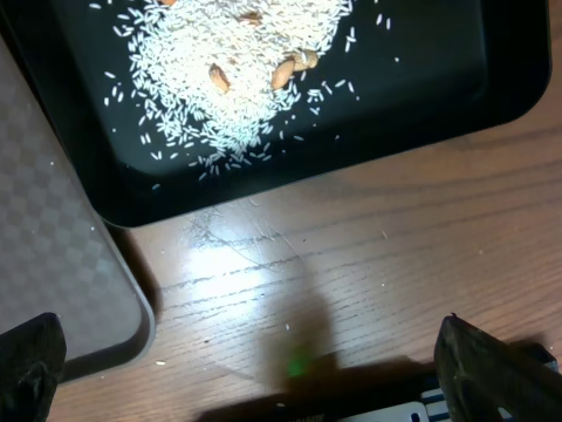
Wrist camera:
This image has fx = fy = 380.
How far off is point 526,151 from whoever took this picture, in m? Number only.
0.273
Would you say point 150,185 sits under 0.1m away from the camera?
No.
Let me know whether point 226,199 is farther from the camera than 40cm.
No.
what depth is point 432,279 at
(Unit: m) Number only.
0.304
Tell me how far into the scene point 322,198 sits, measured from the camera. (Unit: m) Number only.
0.277
